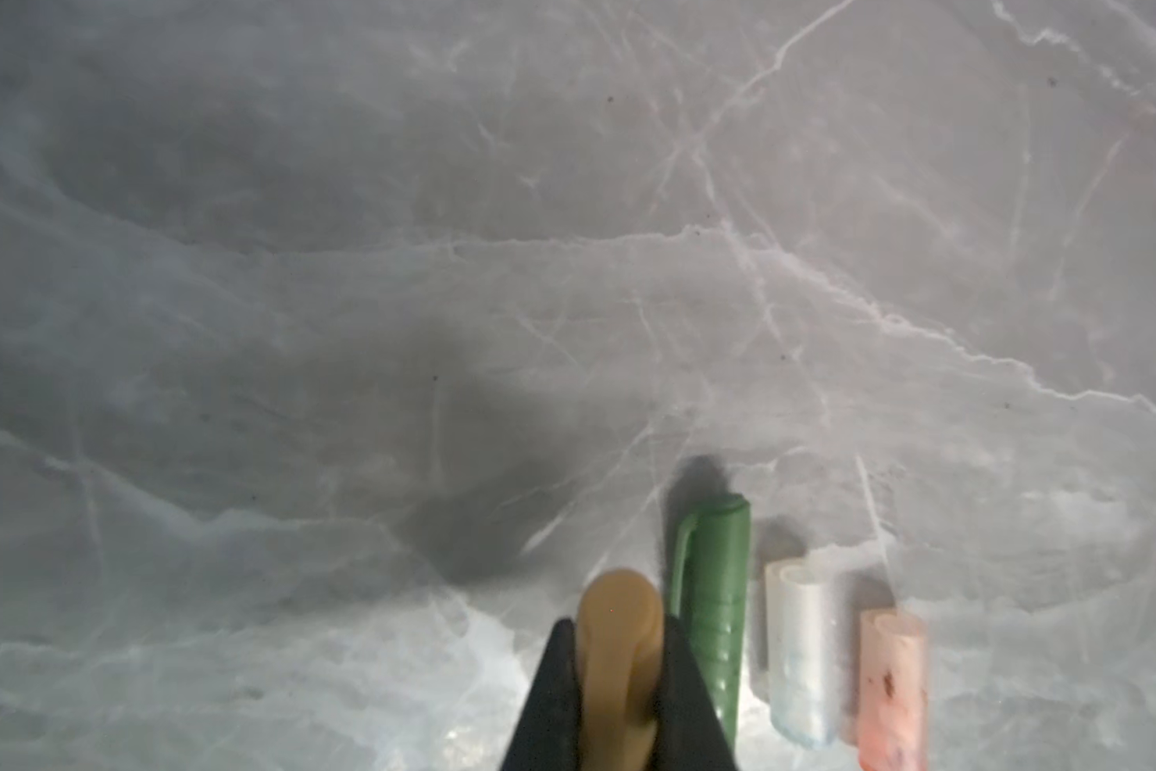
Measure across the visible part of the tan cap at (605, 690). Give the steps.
True span ≈ 1.0 cm
Endpoints: (579, 690), (654, 690)
Apparent span = 654 − 579 = 75 px
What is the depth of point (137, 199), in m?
0.107
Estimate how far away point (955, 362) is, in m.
0.141
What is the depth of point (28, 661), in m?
0.105
